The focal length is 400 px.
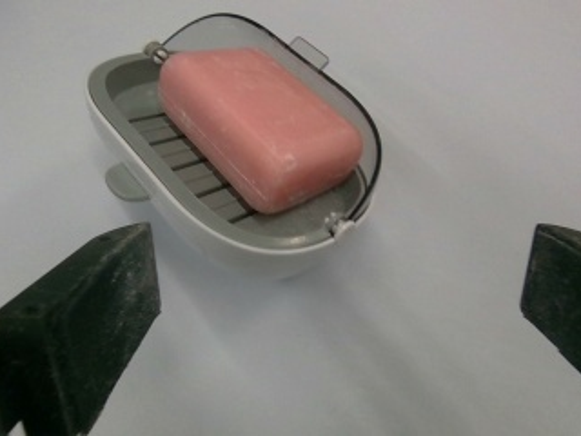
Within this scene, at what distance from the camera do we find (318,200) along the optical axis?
0.16 metres

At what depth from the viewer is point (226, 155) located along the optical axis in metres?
0.16

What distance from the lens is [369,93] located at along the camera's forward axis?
0.746 ft

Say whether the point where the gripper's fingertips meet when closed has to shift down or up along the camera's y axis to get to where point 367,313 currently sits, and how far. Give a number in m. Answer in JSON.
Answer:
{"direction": "down", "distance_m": 0.035}

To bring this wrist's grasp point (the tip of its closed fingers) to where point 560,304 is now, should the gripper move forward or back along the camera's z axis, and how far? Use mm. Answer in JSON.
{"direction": "back", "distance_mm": 34}

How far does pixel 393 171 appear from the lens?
0.20 metres

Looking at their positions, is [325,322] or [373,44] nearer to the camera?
[325,322]

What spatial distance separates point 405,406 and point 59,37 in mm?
307

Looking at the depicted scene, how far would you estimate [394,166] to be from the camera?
0.20 meters

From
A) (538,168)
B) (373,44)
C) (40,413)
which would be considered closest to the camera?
(40,413)

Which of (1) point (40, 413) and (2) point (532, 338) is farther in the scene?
(2) point (532, 338)

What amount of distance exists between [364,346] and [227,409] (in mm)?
61

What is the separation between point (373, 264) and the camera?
7.13 inches

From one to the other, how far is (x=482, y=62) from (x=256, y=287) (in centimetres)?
18.8

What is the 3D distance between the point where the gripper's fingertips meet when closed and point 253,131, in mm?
60

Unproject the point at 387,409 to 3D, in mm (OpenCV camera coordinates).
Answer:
(38, 76, 154)

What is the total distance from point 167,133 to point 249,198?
0.05 metres

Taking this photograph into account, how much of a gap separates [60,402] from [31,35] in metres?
0.30

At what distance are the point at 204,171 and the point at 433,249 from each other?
0.356 ft

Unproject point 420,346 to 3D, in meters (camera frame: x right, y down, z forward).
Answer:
(0.055, 0.054, 0.163)

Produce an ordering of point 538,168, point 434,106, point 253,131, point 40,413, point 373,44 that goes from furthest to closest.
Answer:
1. point 373,44
2. point 434,106
3. point 538,168
4. point 253,131
5. point 40,413

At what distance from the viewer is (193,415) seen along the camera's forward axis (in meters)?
0.16

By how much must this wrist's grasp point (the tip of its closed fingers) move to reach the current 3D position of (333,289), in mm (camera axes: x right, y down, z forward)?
(5, 26, 65)

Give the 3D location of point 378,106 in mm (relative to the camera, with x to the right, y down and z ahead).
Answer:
(50, -64, 223)

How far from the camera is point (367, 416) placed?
0.503ft

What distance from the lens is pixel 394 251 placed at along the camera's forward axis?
18.3cm
